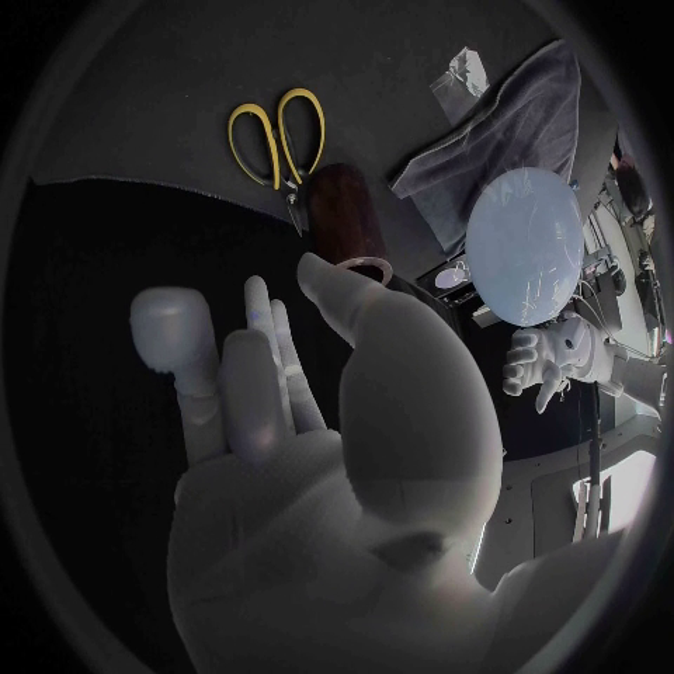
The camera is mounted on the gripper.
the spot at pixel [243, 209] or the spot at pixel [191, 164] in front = the spot at pixel [191, 164]
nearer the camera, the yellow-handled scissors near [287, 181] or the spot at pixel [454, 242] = the yellow-handled scissors near [287, 181]
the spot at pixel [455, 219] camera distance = 27.1 cm
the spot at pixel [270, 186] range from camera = 18.9 cm
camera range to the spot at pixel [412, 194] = 21.1 cm
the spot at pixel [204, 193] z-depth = 16.7 cm
